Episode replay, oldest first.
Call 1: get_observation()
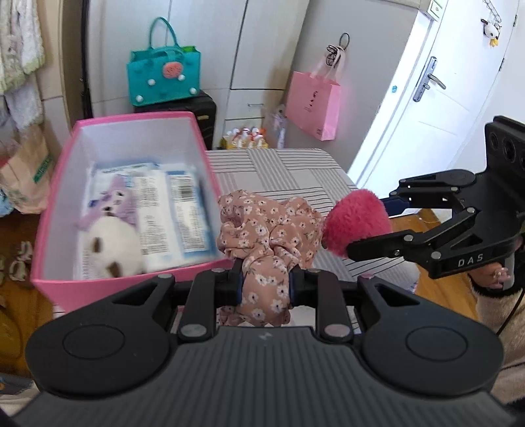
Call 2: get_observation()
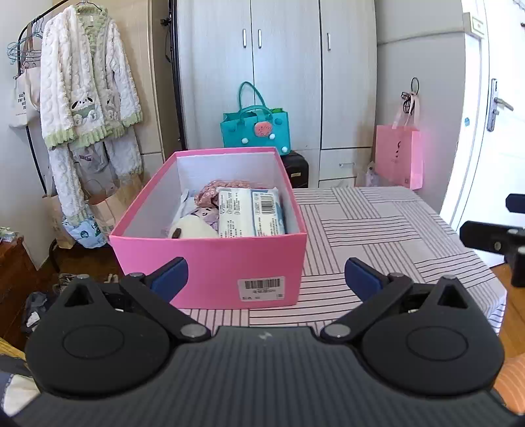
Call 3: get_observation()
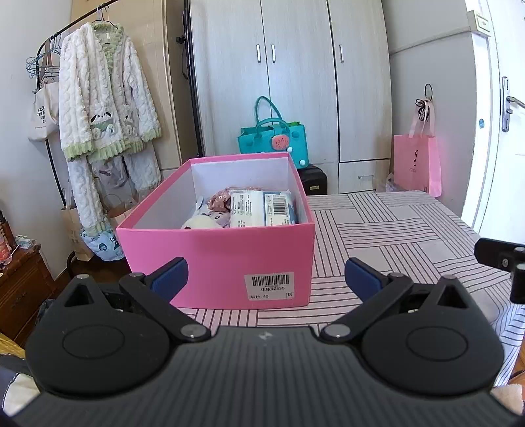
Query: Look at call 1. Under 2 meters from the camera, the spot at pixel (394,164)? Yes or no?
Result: yes
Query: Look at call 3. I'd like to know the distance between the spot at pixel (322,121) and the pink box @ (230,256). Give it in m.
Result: 1.129 meters
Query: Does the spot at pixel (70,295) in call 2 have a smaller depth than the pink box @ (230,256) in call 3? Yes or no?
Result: yes
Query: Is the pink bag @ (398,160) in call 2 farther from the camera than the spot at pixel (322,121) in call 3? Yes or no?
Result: no
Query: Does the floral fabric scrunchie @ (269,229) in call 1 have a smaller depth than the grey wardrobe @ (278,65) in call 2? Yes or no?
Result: yes
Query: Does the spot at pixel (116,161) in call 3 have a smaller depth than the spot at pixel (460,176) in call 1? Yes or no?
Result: no
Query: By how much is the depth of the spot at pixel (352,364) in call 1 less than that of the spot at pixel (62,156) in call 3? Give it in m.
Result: 1.041 meters
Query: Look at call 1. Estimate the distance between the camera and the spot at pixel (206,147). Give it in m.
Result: 1.101 meters
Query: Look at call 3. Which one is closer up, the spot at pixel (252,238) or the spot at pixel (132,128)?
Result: the spot at pixel (252,238)
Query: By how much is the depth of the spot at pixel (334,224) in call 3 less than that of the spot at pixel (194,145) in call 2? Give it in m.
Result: 0.757 meters
